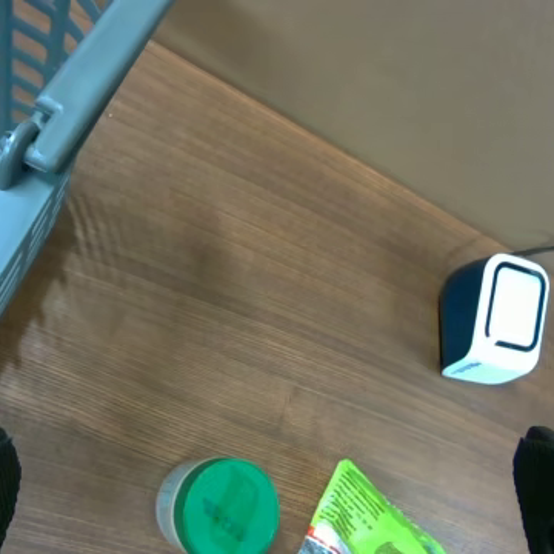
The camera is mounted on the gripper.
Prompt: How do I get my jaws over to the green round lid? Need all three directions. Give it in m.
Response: left 0.025 metres / down 0.202 metres / forward 0.151 metres

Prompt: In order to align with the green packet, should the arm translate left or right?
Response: right

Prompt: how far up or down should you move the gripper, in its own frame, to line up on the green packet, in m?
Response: down 0.295 metres

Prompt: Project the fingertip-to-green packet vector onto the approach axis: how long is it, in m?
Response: 0.211 metres

